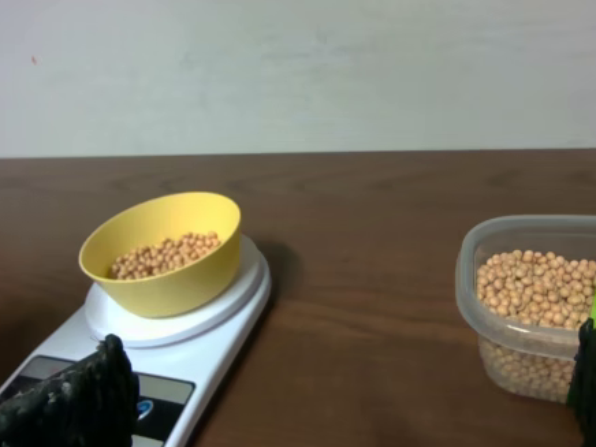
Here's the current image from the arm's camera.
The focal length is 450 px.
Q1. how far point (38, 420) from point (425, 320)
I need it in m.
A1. 0.293 m.

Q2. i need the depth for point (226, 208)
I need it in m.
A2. 0.367 m.

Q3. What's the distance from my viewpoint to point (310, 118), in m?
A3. 0.627 m.

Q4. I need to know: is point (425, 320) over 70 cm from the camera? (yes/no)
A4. No.

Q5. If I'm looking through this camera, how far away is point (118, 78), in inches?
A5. 27.7 in.

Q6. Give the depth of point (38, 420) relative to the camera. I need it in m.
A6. 0.071 m.

